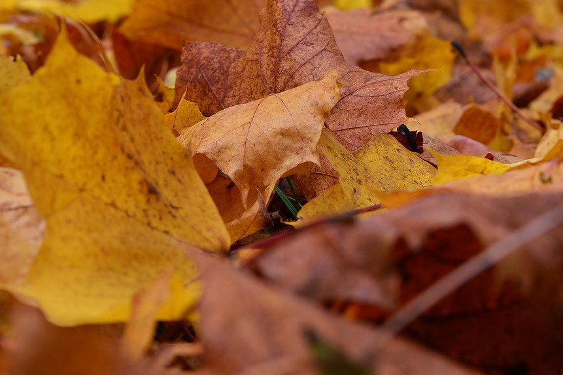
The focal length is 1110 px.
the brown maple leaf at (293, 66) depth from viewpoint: 46 cm
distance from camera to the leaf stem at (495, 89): 54 cm
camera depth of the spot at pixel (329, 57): 46 cm
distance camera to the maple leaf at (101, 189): 34 cm
